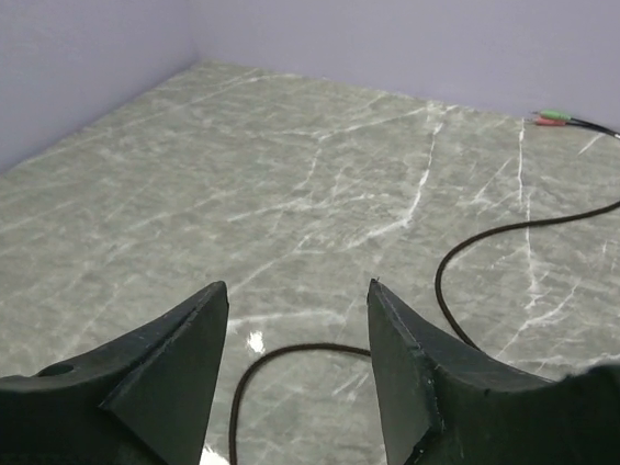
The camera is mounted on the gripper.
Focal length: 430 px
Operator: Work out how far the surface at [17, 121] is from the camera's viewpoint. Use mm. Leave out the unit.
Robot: 538
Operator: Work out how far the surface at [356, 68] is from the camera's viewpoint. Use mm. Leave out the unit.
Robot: 649
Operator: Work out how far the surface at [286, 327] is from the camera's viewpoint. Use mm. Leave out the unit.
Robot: 340
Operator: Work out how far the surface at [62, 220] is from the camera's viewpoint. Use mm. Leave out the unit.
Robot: 454
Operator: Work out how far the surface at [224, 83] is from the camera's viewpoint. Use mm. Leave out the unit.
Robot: 689
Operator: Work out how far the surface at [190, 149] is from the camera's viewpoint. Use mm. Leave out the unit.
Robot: 546
